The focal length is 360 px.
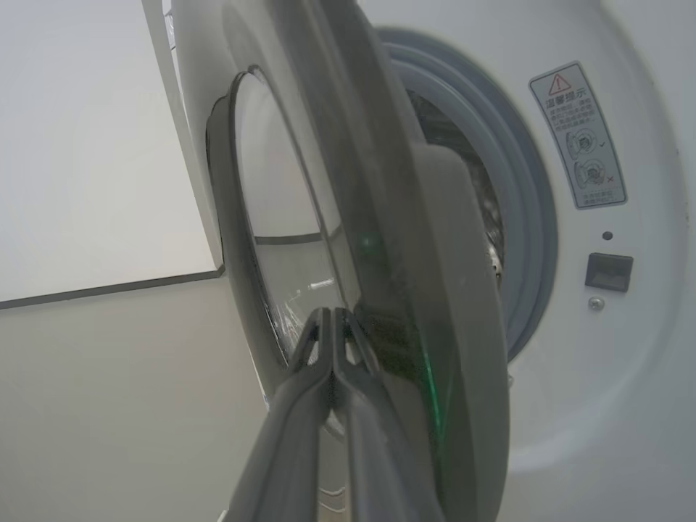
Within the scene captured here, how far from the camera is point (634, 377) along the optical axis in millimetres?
225

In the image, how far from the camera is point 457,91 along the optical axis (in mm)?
258

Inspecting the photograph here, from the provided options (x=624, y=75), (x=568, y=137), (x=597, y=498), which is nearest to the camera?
(x=624, y=75)

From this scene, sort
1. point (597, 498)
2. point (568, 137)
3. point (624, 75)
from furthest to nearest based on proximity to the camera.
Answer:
point (597, 498) → point (568, 137) → point (624, 75)

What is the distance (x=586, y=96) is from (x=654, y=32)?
0.042 meters

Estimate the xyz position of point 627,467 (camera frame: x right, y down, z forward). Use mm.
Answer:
(186, 137, 234)

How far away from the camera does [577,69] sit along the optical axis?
0.209 m

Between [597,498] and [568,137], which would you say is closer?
[568,137]

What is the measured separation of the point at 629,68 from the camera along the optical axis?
187 mm

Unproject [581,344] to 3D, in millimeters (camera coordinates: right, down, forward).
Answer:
(159, 58, 251)

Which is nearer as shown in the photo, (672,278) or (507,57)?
(672,278)

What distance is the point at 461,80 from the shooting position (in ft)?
0.824

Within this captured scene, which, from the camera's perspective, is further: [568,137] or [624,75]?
[568,137]

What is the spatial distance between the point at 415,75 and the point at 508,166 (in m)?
0.095

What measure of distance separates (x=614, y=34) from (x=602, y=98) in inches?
1.23

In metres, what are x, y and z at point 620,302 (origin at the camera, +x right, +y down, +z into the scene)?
(0.166, 0.026, 0.226)

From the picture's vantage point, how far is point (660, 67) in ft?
0.566

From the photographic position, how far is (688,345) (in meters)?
0.195

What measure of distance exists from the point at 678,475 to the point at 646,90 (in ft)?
0.729

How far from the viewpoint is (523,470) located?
0.295m

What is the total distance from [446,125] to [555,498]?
1.003 ft

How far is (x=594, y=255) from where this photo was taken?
22.9cm

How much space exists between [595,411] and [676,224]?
136mm
